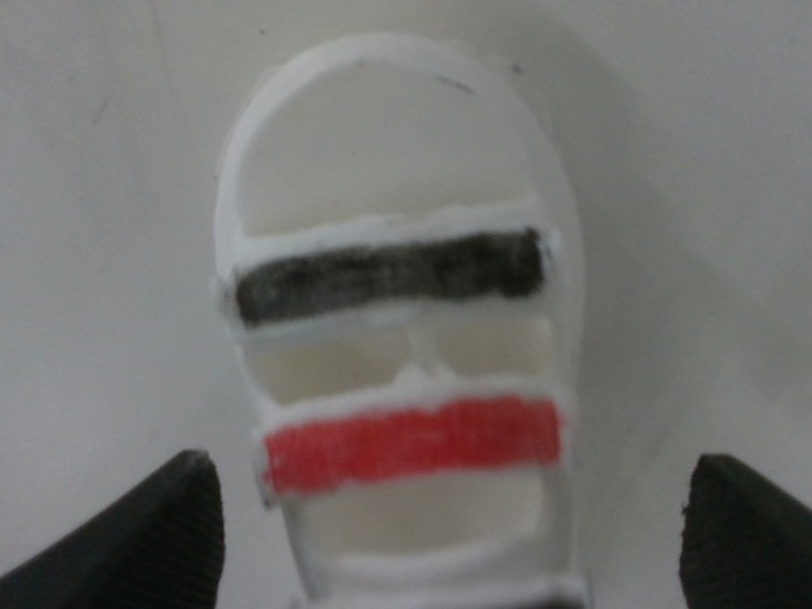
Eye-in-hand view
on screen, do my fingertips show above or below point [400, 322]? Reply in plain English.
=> The fingertips appear below point [400, 322] in the camera image.
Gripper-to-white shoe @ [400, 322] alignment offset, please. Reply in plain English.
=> The move is 0.3 inches to the left and 1.5 inches up.
